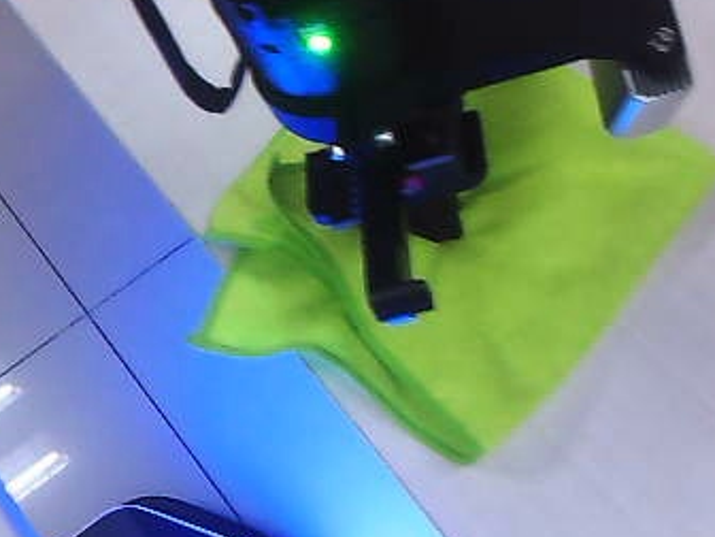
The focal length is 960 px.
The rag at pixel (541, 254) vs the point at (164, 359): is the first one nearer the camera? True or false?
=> True.
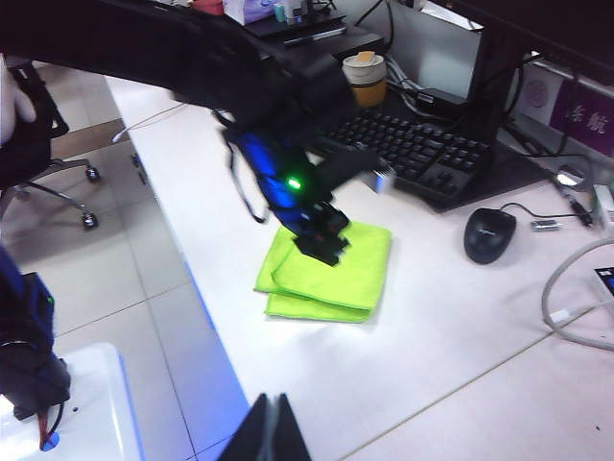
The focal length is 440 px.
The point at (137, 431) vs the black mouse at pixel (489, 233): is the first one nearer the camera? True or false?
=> True.
